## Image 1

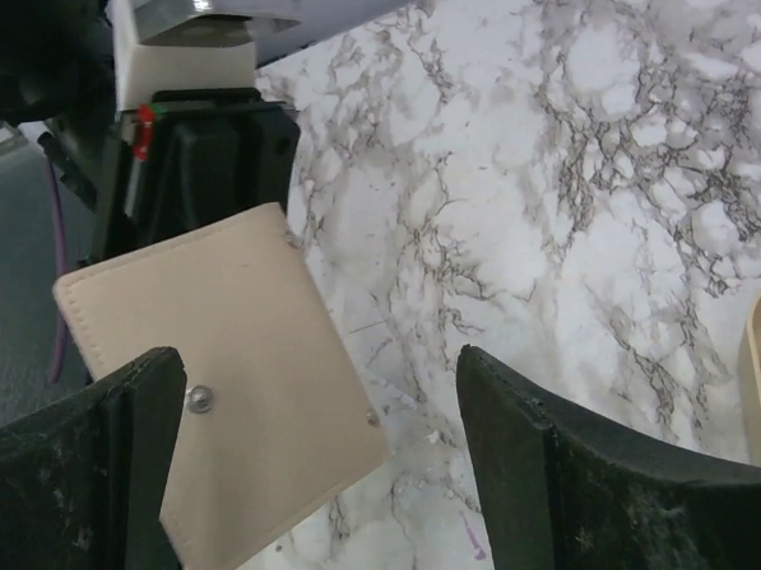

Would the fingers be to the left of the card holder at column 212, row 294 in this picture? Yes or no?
No
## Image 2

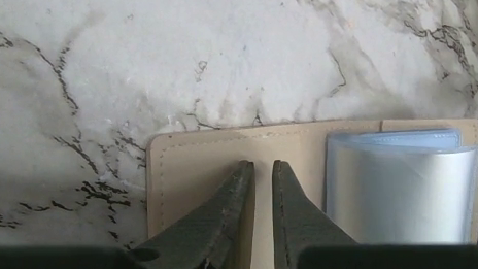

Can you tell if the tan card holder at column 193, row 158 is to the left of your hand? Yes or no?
Yes
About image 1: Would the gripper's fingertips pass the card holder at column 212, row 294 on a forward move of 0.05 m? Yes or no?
Yes
